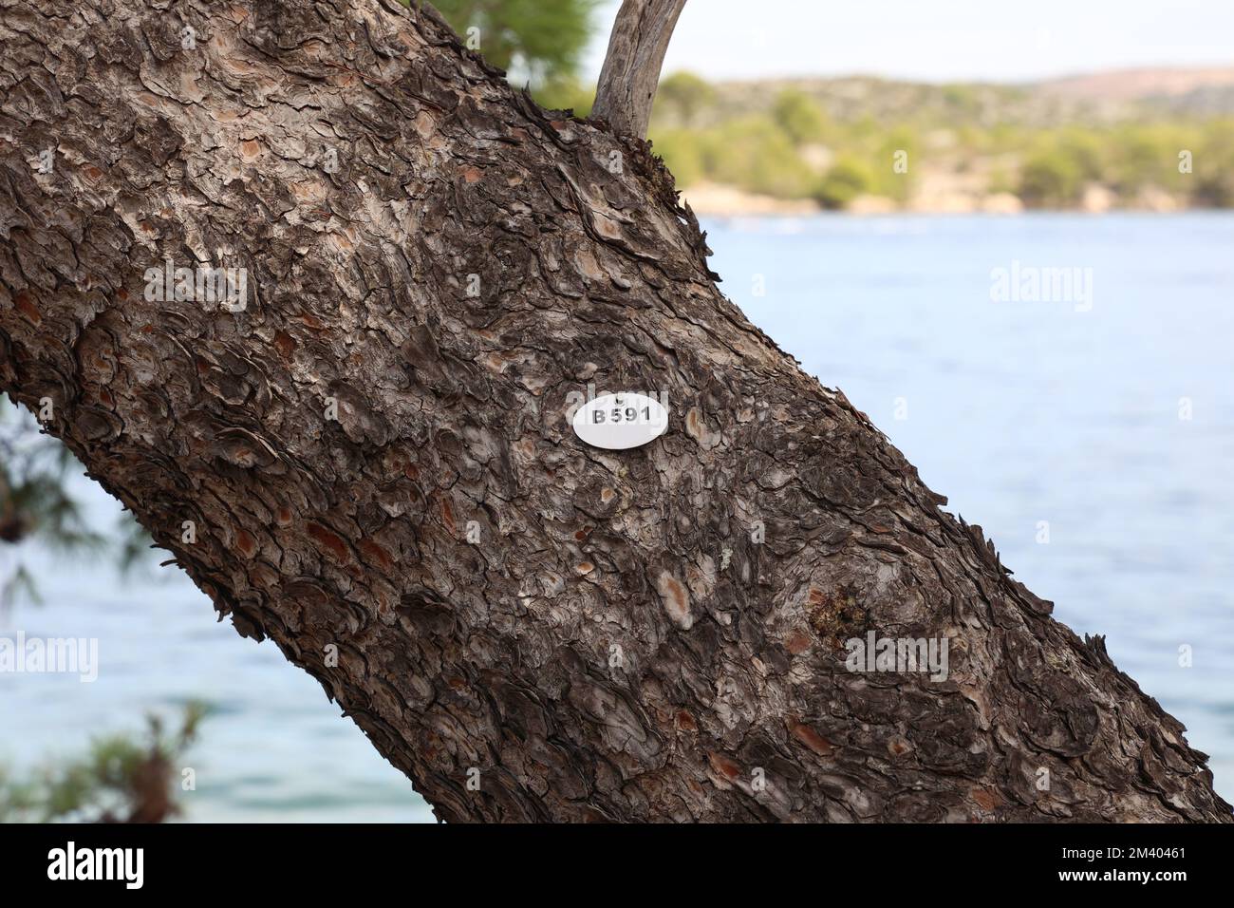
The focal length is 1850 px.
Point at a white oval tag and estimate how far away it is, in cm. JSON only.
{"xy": [621, 420], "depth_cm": 106.2}
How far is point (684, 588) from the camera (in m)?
1.061
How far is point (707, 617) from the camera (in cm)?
106.1
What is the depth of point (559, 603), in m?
1.061
